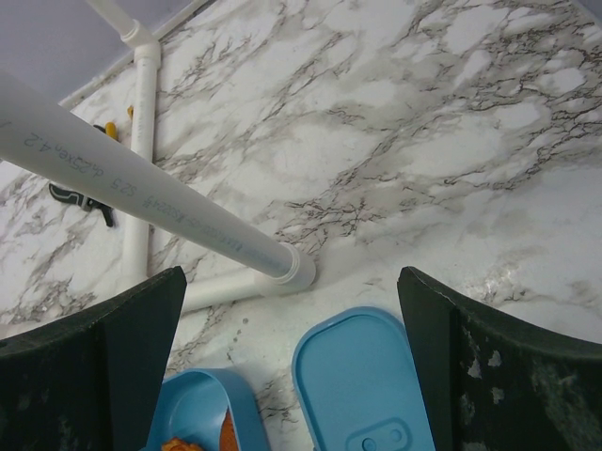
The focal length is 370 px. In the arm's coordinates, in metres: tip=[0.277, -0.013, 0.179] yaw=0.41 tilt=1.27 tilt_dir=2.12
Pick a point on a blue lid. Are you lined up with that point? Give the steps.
Blue lid: at (354, 371)
Where the gripper would land if lowered straight down: (380, 320)
Gap right in the image ~ -0.025 m
Gap up in the image ~ -0.037 m
Image right, in the arm's axes = (cos(yaw), sin(yaw)) = (cos(0.41), sin(0.41)) = (0.917, 0.399)
Image up, in the arm's axes = (-sin(yaw), cos(yaw)) = (-0.399, 0.917)
Move = gap right * image right + gap up * image up = -0.025 * (0.917, 0.399) + (-0.037) * (-0.399, 0.917) = (-0.008, -0.044) m
Target = tip + move = (0.277, -0.013) + (-0.008, -0.044) = (0.269, -0.057) m
Length of the move = sqrt((-0.008)**2 + (-0.044)**2) = 0.045 m
Lined up (within 0.02 m)? 0.045 >= 0.02, so no
